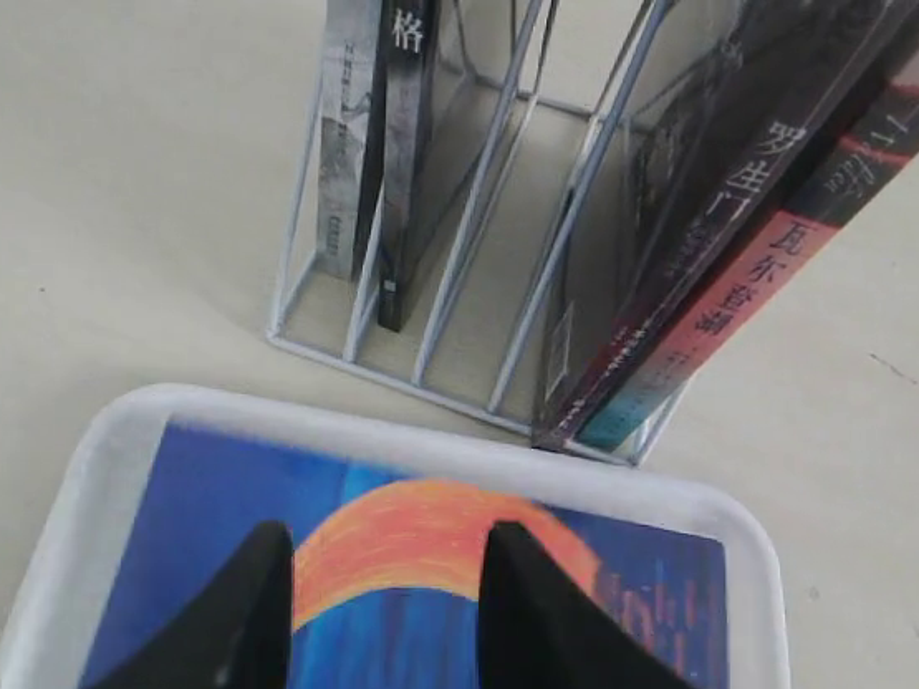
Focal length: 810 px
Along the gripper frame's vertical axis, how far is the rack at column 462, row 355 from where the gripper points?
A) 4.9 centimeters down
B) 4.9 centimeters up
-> A
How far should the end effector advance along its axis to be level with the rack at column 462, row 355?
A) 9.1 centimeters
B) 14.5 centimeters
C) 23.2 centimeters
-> C
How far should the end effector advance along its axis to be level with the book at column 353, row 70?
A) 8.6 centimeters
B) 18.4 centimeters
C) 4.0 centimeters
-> B
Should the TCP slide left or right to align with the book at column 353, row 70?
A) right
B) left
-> B
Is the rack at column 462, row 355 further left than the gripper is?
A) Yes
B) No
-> B
